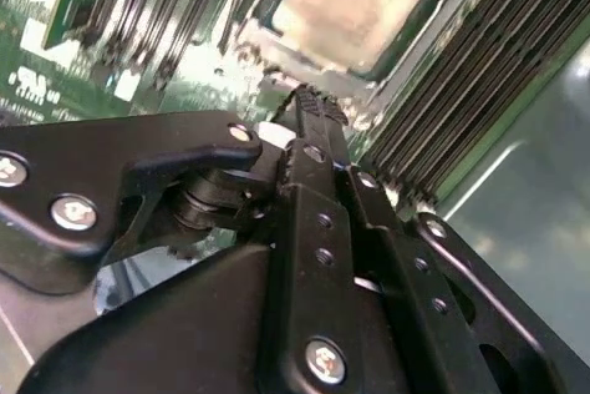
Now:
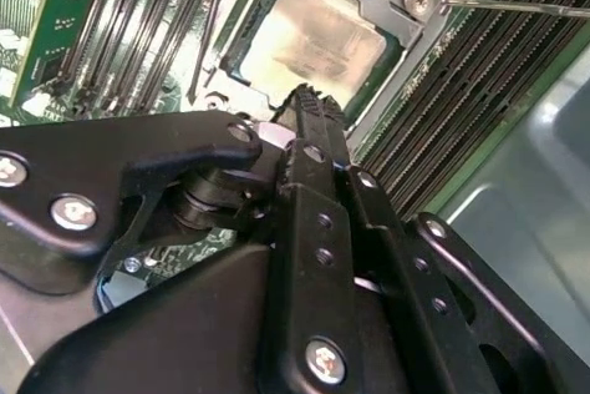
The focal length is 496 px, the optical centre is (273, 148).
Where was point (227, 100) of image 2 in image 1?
[258, 51]
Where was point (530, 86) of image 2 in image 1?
[565, 40]
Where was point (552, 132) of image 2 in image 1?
[588, 86]
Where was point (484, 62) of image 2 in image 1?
[520, 14]
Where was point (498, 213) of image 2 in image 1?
[533, 170]
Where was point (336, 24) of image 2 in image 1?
out of view
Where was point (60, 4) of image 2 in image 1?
out of view
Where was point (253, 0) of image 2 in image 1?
out of view
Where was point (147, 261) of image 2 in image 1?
hidden
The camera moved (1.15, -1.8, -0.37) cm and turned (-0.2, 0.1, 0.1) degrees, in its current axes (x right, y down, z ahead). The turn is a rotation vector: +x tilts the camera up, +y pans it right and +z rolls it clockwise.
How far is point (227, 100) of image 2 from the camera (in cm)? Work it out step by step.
Match in image 1: (258, 51)
Lens distortion: small
With the camera's turn undone = (258, 51) rotated by (0.2, -0.1, -0.1) degrees = (257, 49)
Disparity in y = 49 - 100 = -51 px
Pixels from centre = 49 - 148 = -99 px
Depth = (focal length * move down - pixels from centre * move ahead) / disparity = (496 * (-1.8) - (-99) * (-0.37)) / (-51) = (-892.8 - 36.63) / (-51) = -929.43 / (-51) = 18.2 cm
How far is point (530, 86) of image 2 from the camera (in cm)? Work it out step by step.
Match in image 1: (565, 40)
Lens distortion: small
With the camera's turn undone = (565, 40) rotated by (0.2, -0.1, -0.1) degrees = (564, 38)
Disparity in y = 38 - 86 = -48 px
Pixels from centre = 38 - 148 = -110 px
Depth = (focal length * move down - pixels from centre * move ahead) / disparity = (496 * (-1.8) - (-110) * (-0.37)) / (-48) = (-892.8 - 40.7) / (-48) = -933.5 / (-48) = 19.4 cm
